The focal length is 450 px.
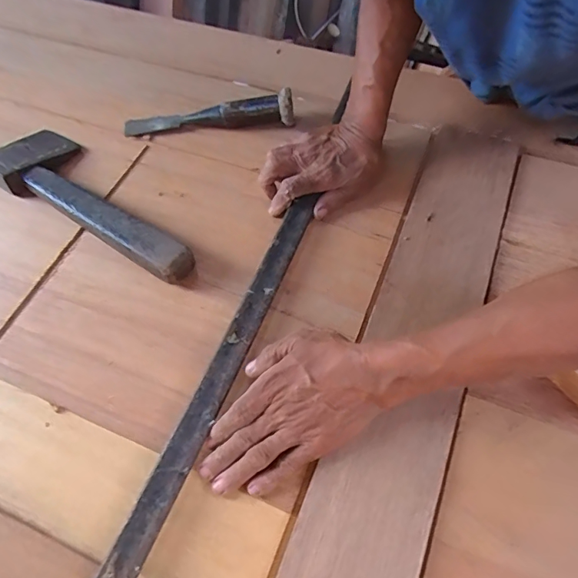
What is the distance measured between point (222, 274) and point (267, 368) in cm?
14.0

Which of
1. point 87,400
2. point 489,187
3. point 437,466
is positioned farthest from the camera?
point 489,187

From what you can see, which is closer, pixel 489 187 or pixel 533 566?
pixel 533 566

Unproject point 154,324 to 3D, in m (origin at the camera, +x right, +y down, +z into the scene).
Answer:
(-0.143, 0.038, 0.477)

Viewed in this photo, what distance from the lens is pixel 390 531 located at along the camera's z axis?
0.369 meters

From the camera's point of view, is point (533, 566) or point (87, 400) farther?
point (87, 400)

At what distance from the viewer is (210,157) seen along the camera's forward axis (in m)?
0.596

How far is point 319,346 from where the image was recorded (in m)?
0.404

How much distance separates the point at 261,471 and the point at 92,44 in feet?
2.234

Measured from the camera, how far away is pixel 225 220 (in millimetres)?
542

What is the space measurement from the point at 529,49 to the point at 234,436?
375 mm

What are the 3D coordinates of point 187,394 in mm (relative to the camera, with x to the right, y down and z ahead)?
(-99, 104, 440)

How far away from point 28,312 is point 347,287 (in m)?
0.349

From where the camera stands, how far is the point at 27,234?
1.798 ft

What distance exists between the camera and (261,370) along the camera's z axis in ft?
1.384

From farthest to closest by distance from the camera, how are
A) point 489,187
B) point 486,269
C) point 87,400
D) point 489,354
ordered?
point 489,187, point 486,269, point 87,400, point 489,354

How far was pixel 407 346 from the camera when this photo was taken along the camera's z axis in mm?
377

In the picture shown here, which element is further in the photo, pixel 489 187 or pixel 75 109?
pixel 75 109

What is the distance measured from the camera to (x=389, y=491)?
38.4cm

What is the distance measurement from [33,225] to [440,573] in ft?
1.861

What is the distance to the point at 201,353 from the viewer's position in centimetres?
46.1

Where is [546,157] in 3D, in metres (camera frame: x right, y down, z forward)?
(0.328, -0.168, 0.570)

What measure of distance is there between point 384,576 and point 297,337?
204mm
